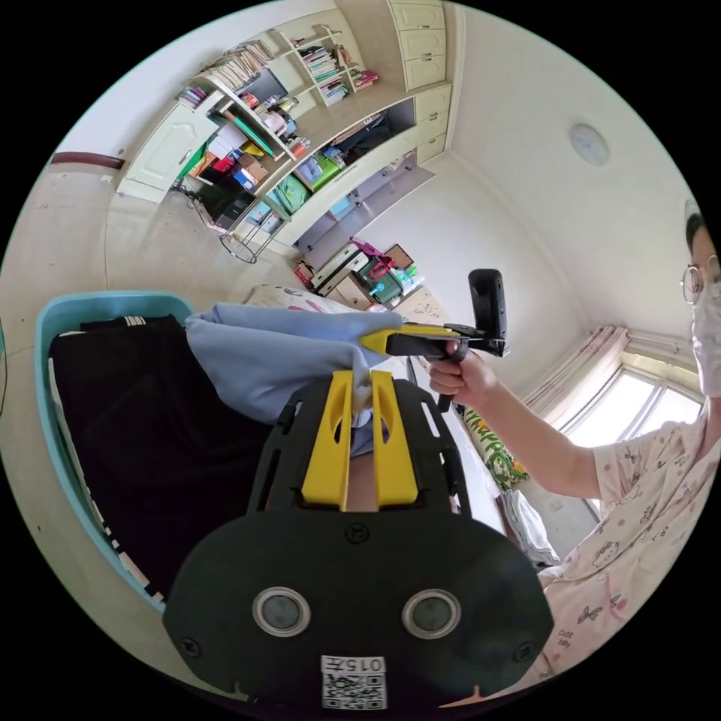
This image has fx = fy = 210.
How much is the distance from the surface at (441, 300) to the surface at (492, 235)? 149 cm
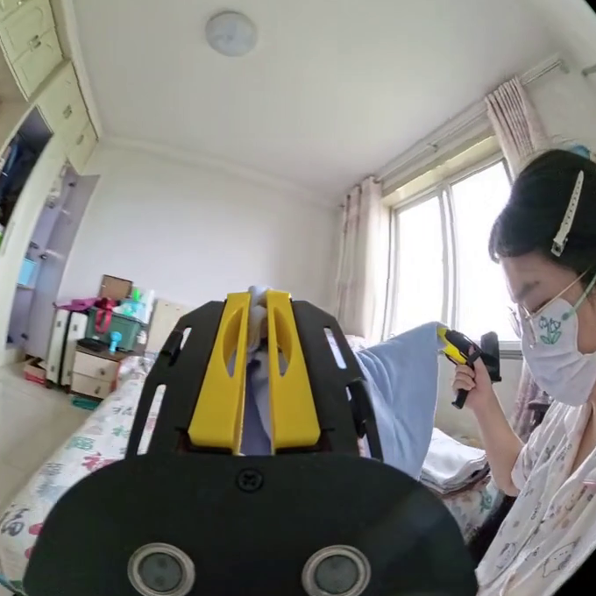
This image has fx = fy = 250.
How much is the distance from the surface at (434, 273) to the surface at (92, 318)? 403 cm
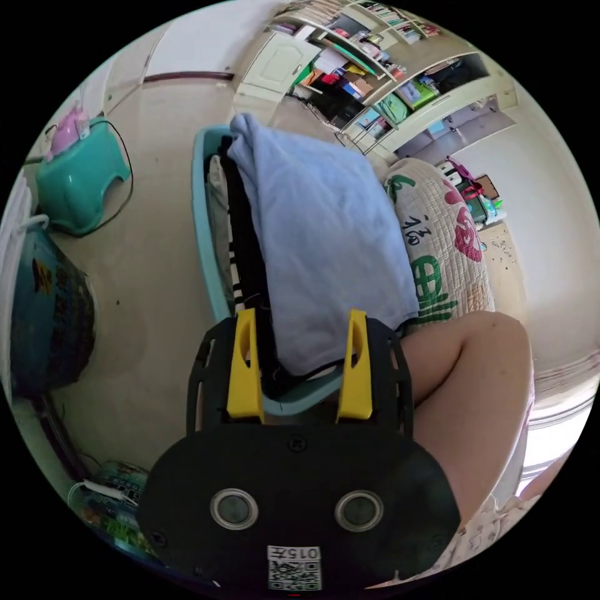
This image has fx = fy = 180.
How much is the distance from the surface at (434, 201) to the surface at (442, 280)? 28 cm
